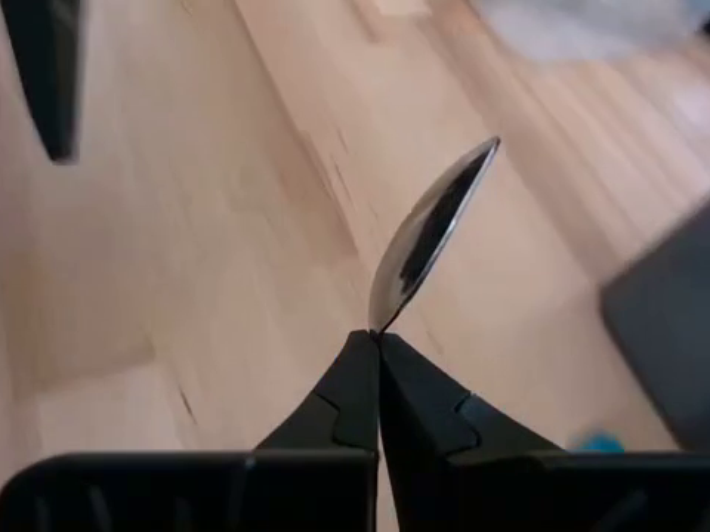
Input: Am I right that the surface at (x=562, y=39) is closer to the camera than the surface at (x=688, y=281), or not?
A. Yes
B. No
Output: B.
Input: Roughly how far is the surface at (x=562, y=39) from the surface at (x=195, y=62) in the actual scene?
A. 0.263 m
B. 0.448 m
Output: A.
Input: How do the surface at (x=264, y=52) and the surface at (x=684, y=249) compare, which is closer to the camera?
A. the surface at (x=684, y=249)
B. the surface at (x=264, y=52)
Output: A.
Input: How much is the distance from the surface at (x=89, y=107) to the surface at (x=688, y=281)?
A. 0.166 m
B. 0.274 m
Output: B.
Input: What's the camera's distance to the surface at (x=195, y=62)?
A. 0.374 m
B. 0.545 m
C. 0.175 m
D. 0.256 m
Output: D.
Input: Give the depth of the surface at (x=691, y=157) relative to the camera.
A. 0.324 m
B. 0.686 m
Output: A.
